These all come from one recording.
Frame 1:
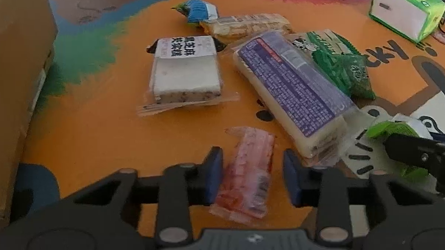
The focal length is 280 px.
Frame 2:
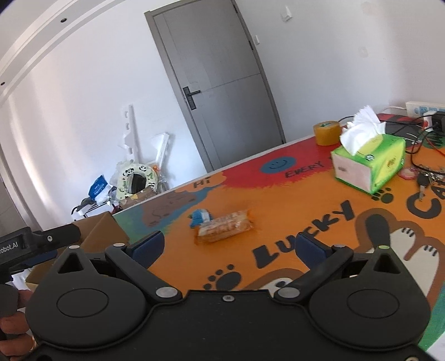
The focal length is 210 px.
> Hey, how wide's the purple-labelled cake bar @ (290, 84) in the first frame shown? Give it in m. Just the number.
0.045
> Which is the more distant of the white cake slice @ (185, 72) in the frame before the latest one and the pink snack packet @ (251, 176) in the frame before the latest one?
white cake slice
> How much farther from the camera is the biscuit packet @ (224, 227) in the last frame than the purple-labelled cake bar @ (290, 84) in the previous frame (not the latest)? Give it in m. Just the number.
0.137
